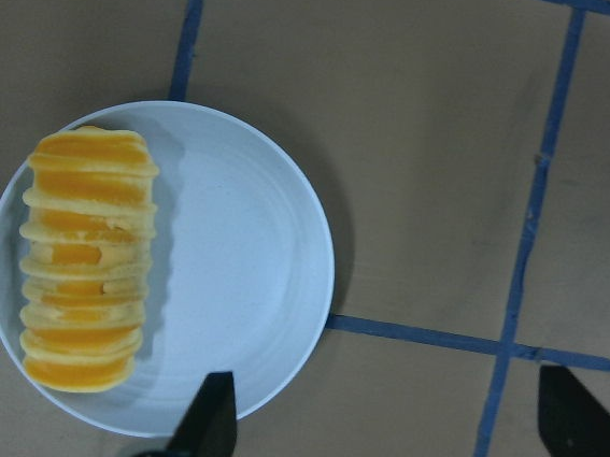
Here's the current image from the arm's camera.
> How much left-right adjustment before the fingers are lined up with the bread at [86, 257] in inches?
5.9 left
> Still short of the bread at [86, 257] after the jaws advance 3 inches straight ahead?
yep
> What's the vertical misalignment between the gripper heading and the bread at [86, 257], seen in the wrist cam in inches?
0.6 up
